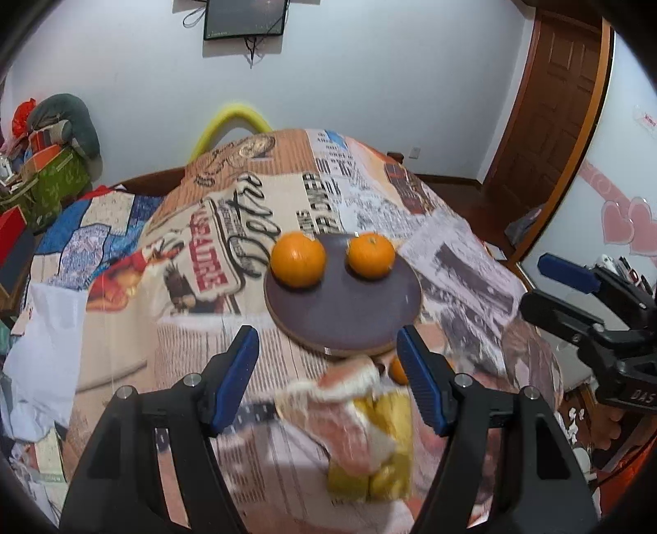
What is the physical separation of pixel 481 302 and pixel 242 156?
586 millimetres

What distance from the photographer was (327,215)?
440 millimetres

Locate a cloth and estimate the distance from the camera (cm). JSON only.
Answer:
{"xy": [349, 415], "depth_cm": 16.1}

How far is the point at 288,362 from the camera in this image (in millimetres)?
240

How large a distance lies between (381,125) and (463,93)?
2.494ft

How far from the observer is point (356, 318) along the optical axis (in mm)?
288

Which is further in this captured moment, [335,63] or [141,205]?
[335,63]

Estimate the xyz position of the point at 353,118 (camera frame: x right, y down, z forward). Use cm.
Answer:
(15.1, -91.4, 138.2)

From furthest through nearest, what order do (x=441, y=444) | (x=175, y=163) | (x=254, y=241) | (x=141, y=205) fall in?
(x=175, y=163) > (x=141, y=205) > (x=254, y=241) > (x=441, y=444)

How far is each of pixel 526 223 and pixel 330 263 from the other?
68.06 inches

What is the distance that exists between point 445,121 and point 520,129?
0.725 meters

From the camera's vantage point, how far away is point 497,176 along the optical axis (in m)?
1.802

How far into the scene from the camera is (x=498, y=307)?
344mm

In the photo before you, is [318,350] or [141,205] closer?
[318,350]

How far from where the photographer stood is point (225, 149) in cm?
61.6

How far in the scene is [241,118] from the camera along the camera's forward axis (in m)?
1.161

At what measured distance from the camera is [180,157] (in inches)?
47.04

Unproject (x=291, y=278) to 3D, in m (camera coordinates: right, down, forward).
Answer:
(-0.042, 0.015, 0.285)
